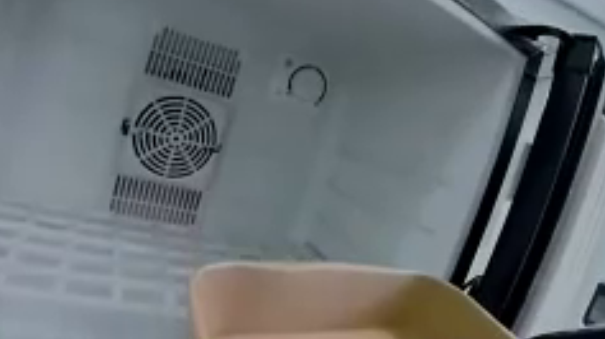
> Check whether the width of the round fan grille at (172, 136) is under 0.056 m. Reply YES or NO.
NO.
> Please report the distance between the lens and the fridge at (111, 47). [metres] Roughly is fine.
0.32
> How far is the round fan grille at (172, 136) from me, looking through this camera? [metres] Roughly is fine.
0.35
